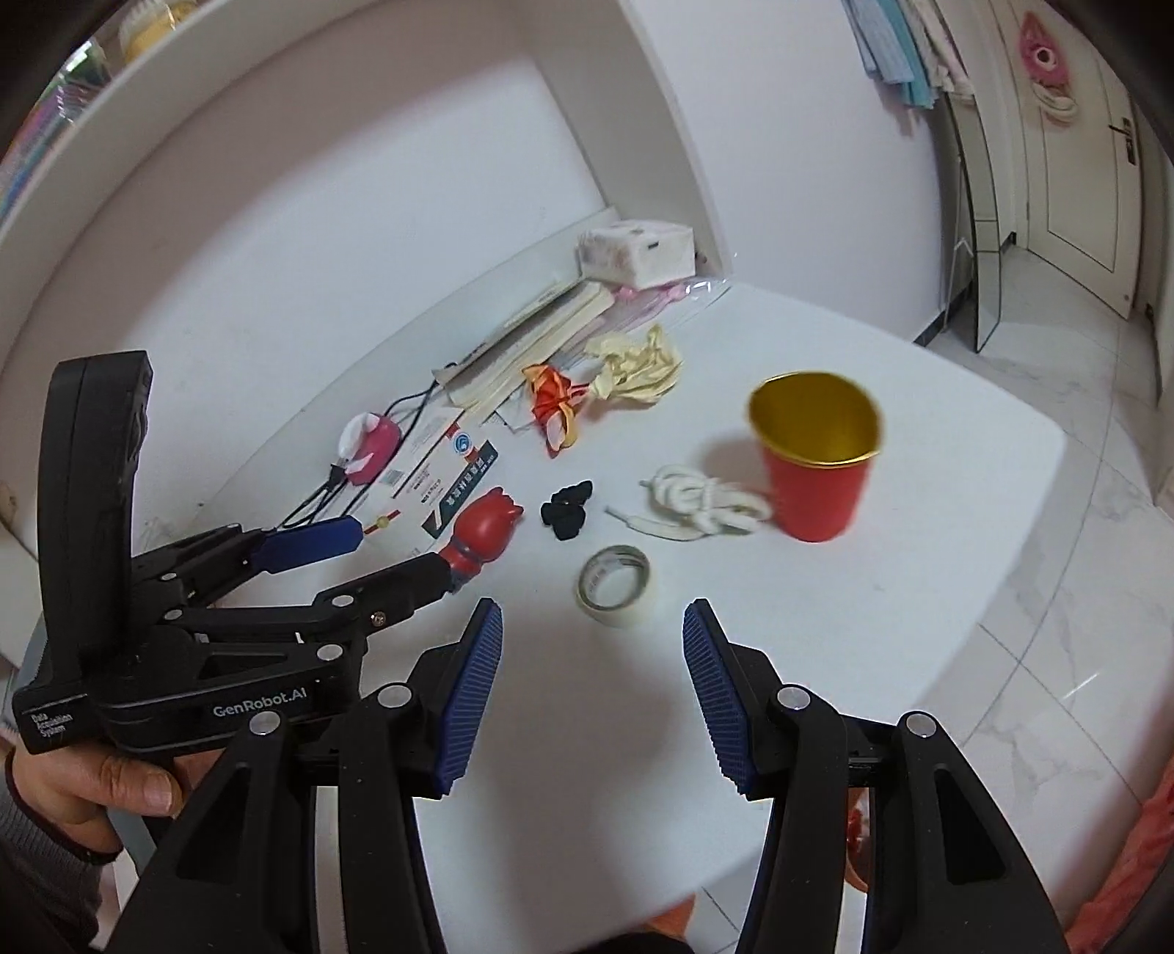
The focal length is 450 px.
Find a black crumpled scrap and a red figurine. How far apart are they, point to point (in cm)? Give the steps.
Black crumpled scrap: pixel (566, 511), depth: about 32.2 cm
Red figurine: pixel (489, 533), depth: about 32.0 cm
Gap in the image plane: about 5.8 cm
Depth gap = 32.2 - 32.0 = 0.2 cm
Total distance = sqrt(gap in the image plane^2 + depth gap^2) = sqrt(5.8^2 + 0.2^2) = 5.8 cm
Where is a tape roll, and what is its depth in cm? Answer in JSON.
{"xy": [615, 585], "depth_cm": 27.7}
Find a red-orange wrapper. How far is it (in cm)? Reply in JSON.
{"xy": [558, 401], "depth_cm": 38.2}
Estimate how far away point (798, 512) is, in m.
0.23
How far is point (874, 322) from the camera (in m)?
1.01
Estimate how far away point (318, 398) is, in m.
0.49
